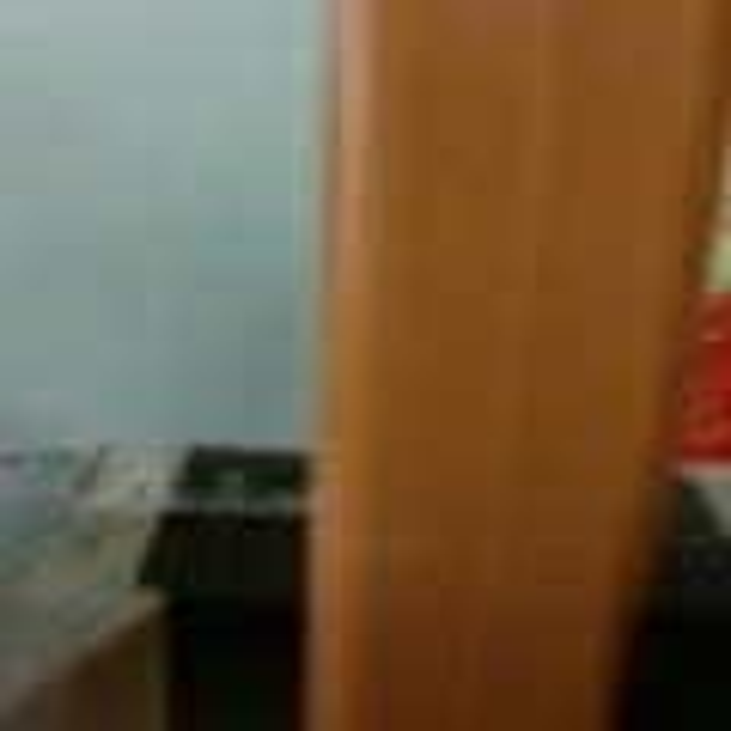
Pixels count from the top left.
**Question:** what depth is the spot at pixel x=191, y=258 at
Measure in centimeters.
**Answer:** 26.0cm or so.

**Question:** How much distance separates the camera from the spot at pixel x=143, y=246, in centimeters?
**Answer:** Looks like 26.9cm.

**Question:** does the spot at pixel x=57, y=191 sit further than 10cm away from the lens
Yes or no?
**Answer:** yes

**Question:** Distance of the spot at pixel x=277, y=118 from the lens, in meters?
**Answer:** I'd say 0.238m.

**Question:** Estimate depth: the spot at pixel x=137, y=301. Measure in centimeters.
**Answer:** Looks like 27.4cm.

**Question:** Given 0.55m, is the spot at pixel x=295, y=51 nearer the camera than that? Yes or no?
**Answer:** yes

